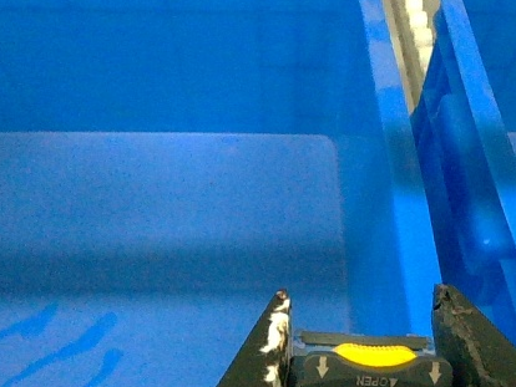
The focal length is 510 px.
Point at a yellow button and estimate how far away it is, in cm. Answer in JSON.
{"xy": [374, 354], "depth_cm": 8.8}
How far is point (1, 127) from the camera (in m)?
0.440
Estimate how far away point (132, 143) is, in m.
0.445
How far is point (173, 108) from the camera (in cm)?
43.1
